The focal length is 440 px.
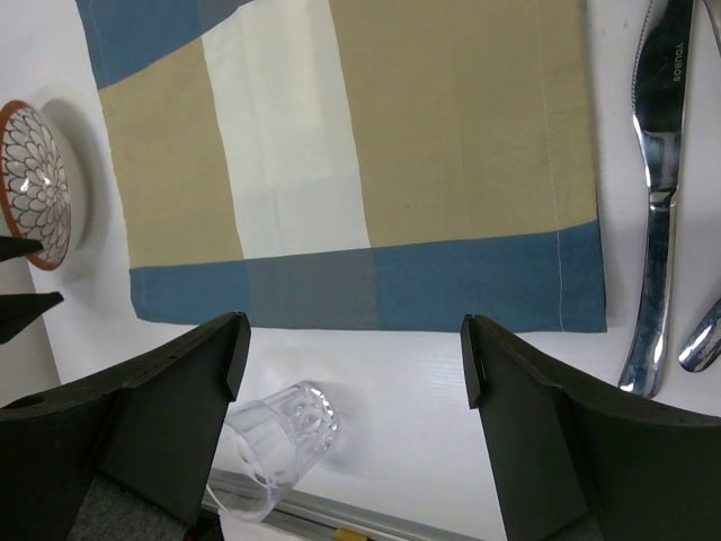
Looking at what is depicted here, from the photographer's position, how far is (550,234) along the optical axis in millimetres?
250

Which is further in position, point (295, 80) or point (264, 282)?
point (264, 282)

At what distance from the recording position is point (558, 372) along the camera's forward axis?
0.303 feet

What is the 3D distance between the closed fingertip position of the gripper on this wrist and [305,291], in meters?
0.217

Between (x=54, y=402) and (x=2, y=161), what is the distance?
0.671 metres

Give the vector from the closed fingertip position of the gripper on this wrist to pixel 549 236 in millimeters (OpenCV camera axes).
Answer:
(107, -37, 102)

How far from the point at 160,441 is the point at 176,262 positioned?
39.2 cm

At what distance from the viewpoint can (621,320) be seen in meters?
0.243

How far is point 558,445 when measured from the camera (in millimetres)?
77

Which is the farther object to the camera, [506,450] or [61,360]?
[61,360]

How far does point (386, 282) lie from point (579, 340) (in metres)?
0.130

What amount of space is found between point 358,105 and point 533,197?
133 millimetres

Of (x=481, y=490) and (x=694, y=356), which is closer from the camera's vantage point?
(x=694, y=356)

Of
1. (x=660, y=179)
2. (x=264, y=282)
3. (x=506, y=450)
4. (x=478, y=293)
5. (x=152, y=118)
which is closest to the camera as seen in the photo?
(x=506, y=450)

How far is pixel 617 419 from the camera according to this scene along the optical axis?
2.48 inches

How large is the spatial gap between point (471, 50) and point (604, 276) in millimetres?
149

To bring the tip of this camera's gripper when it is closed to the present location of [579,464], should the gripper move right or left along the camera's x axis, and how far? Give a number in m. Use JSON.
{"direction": "right", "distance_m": 0.039}

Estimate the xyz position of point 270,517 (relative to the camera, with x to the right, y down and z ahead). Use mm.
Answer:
(-103, 260, 454)

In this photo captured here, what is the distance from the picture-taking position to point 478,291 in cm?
28.0

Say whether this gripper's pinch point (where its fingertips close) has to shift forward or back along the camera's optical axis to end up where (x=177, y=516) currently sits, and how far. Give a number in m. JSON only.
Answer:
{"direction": "back", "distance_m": 0.047}

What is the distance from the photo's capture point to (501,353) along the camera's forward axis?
4.36 inches

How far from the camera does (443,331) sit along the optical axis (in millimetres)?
300

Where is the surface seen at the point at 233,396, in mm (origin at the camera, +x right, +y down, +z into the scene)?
(-44, 42, 142)

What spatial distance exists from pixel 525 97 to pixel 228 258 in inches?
11.22

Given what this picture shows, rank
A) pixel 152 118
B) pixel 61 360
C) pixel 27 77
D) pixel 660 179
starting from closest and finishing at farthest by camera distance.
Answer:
1. pixel 660 179
2. pixel 152 118
3. pixel 27 77
4. pixel 61 360

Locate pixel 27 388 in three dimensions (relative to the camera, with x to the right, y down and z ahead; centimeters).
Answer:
(-53.7, 18.9, 68.4)

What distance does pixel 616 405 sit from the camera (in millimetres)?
74
